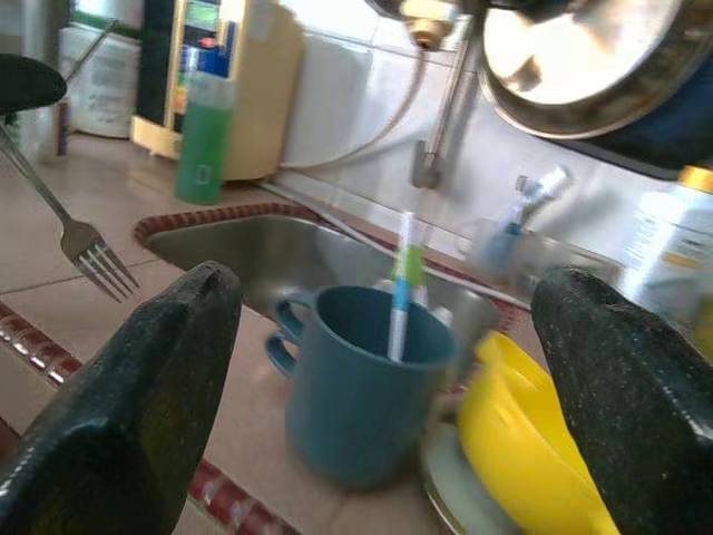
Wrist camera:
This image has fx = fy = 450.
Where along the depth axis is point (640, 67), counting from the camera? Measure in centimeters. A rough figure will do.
Estimated at 49 centimeters.
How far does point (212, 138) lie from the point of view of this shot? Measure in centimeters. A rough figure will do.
About 59 centimeters.
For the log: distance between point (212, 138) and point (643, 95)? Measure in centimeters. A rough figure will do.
It comes to 53 centimeters.
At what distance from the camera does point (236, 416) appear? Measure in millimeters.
The camera is 276 millimeters from point (236, 416).
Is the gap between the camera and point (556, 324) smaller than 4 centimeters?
No
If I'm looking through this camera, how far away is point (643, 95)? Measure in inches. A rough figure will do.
It's roughly 20 inches from the lens.
